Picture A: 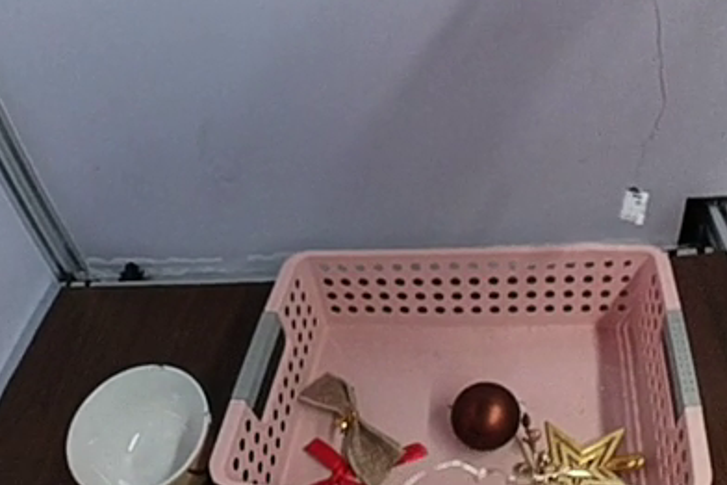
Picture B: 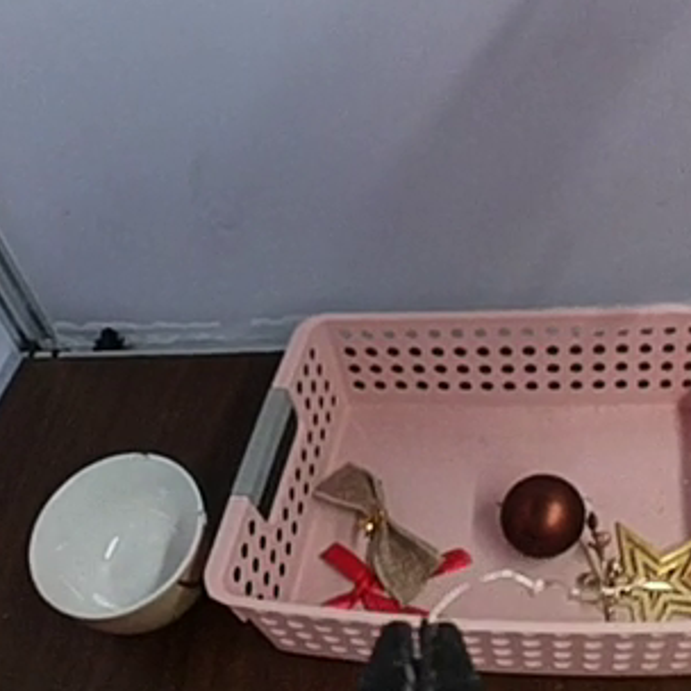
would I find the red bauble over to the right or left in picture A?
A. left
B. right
B
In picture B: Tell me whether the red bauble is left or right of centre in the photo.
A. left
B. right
B
